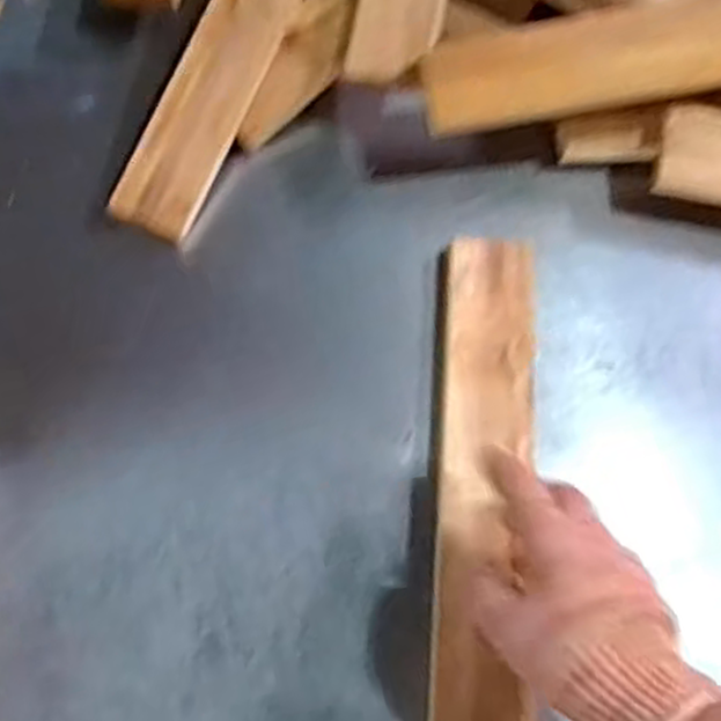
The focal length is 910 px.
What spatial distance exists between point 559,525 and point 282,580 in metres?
0.193

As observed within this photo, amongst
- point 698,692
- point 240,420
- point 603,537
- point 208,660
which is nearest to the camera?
point 698,692

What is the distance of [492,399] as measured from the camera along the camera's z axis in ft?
2.067

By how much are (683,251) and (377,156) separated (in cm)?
24.5

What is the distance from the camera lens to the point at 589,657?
457 millimetres

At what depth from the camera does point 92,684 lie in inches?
22.15

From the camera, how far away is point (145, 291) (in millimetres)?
654

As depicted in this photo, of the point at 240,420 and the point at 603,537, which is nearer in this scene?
the point at 603,537

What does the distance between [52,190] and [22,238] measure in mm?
44

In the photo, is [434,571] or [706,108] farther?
[706,108]

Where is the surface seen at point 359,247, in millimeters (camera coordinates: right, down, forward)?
(-2, -86, 683)

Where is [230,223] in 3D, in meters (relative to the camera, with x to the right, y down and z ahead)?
(-0.099, -0.103, 0.674)

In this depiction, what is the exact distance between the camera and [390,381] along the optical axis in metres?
0.652

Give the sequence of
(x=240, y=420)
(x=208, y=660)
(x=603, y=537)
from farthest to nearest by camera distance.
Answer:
1. (x=240, y=420)
2. (x=208, y=660)
3. (x=603, y=537)

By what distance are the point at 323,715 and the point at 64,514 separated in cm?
20.7

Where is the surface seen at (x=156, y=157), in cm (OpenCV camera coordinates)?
(-15.2, -15.1, 65.9)

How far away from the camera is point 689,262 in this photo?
27.76 inches

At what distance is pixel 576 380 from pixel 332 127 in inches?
10.67

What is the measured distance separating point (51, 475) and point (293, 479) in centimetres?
16.2

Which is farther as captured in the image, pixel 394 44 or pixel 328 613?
pixel 394 44

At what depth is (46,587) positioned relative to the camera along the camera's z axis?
57.7 centimetres

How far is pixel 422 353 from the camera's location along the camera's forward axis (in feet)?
2.159

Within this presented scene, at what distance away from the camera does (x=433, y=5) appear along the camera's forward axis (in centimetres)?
66.4
